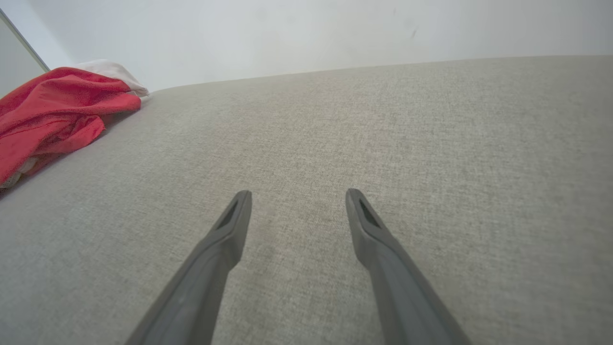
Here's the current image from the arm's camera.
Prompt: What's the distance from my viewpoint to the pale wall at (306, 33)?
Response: Depth: 18.3 in.

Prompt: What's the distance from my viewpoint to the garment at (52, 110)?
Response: Depth: 10.3 in.

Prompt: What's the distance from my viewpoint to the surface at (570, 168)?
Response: Depth: 4.2 in.

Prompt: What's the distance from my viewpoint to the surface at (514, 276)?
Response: Depth: 3.3 in.

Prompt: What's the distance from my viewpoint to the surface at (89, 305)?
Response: Depth: 4.8 in.

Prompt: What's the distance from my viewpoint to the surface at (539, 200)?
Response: Depth: 4.0 in.

